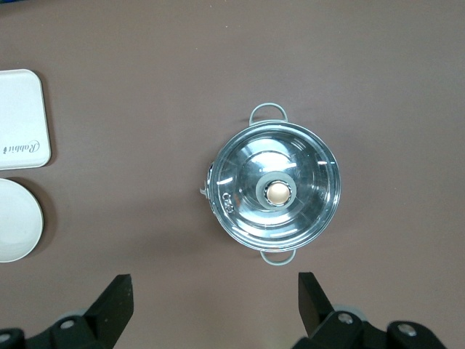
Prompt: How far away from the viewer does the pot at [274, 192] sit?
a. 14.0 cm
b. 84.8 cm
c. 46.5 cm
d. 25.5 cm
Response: c.

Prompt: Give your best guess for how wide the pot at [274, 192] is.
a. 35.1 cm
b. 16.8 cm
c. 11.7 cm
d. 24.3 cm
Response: d.

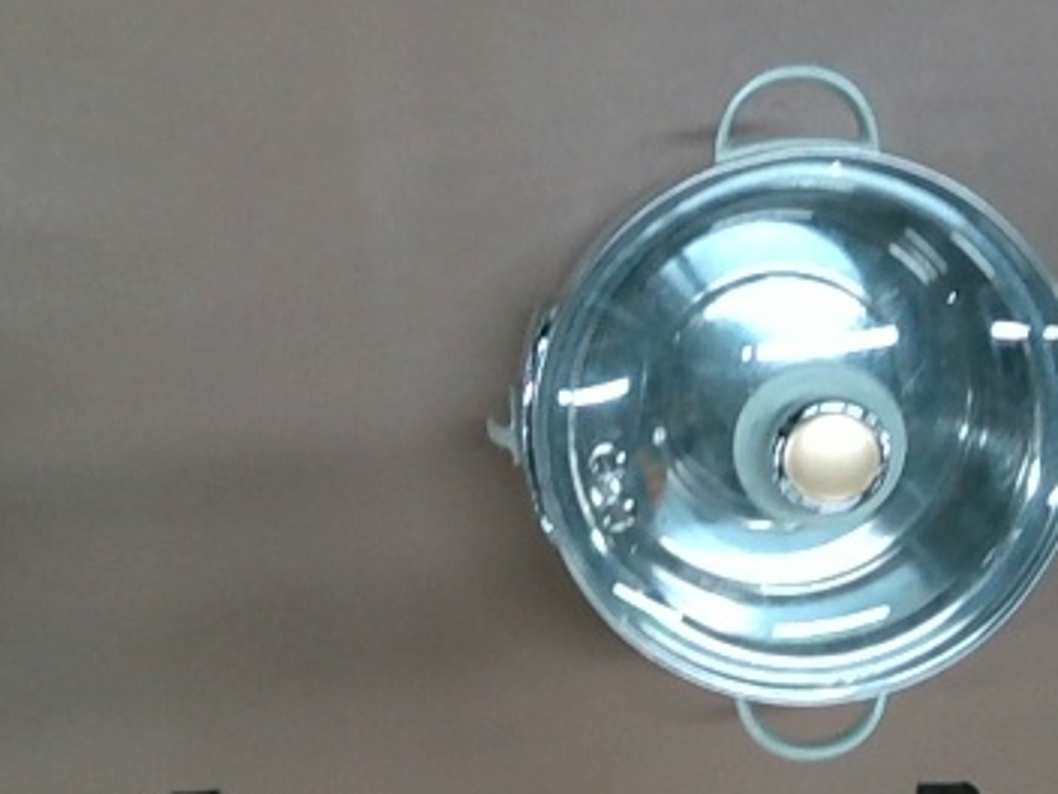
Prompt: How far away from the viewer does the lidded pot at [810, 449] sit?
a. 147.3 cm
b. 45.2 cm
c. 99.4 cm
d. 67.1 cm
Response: b.

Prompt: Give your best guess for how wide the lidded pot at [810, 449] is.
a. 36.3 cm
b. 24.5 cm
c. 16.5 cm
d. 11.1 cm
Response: b.

